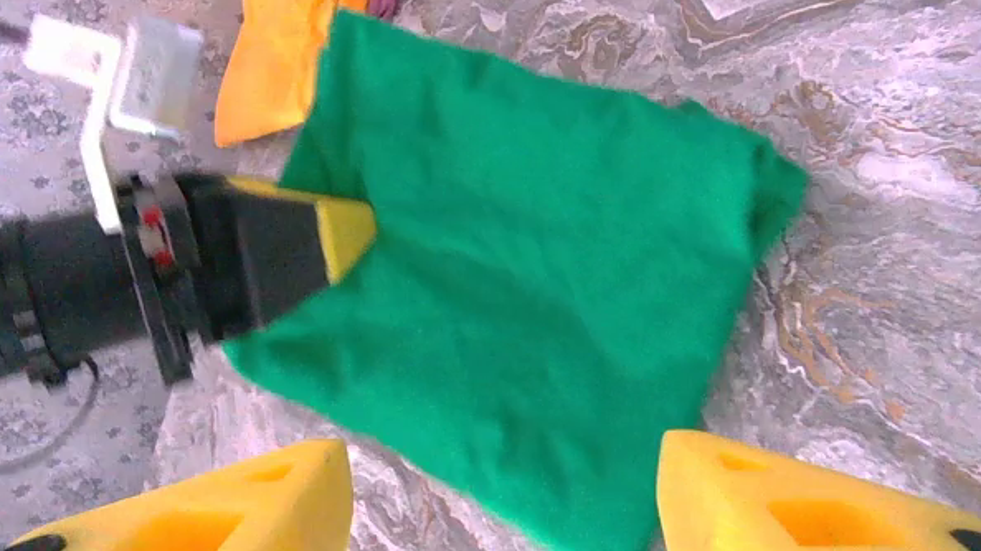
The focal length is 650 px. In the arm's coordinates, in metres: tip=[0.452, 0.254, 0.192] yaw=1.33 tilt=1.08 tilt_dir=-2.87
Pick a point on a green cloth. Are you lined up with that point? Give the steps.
Green cloth: pixel (534, 319)
Spot straight below the gripper: (868, 487)
Offset right in the image: about -0.103 m
Offset up in the image: about 0.070 m
Image right, in the arm's axes = (cos(yaw), sin(yaw)) = (cos(1.33), sin(1.33)) = (0.238, 0.971)
Image up, in the arm's axes = (-sin(yaw), cos(yaw)) = (-0.971, 0.238)
Move = offset right * image right + offset up * image up = -0.103 * (0.238, 0.971) + 0.070 * (-0.971, 0.238) = (-0.092, -0.083) m
Target = tip + move = (0.452, 0.254) + (-0.092, -0.083) = (0.360, 0.171) m
Distance to move = sqrt((-0.092)^2 + (-0.083)^2) = 0.124 m
Lined up (within 0.02 m)? 0.124 >= 0.02, so no
